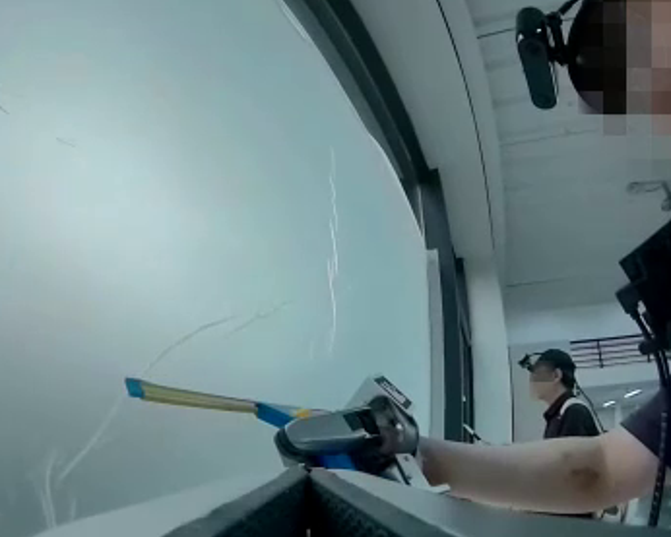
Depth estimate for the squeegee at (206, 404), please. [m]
0.214
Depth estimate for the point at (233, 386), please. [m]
0.247
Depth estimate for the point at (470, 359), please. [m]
1.907
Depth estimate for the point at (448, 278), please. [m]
1.277
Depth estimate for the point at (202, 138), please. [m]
0.288
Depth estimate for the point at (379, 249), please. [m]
0.724
